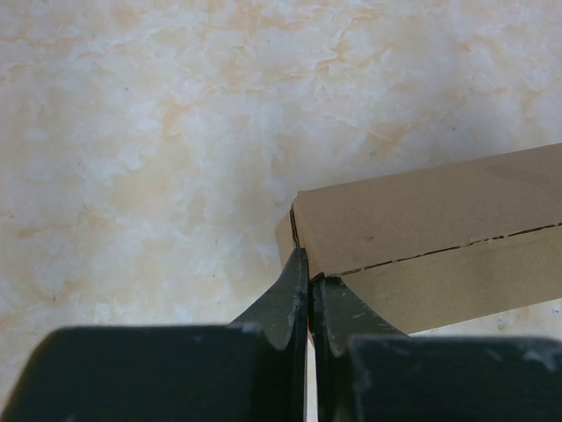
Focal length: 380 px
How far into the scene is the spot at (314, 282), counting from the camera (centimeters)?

About 11.0 centimeters.

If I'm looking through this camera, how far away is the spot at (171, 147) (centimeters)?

Roughly 34.6 centimeters.

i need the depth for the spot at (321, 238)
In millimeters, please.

144 millimeters, roughly.

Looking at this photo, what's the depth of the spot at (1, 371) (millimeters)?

Estimated at 318 millimeters.

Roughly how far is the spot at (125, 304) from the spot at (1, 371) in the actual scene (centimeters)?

About 10.5 centimeters, straight-line.

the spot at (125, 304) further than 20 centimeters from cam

Yes

